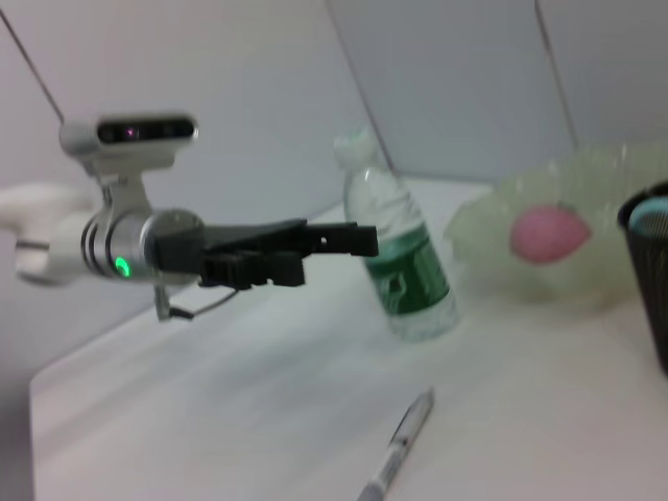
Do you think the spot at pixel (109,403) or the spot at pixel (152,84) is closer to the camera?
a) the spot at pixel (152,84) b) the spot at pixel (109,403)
b
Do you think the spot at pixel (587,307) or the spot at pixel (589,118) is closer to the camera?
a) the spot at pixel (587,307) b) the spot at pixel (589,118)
a
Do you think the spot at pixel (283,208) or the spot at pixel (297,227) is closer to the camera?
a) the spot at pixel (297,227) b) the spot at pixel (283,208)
a
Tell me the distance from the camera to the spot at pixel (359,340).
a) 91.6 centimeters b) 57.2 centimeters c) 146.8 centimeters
b
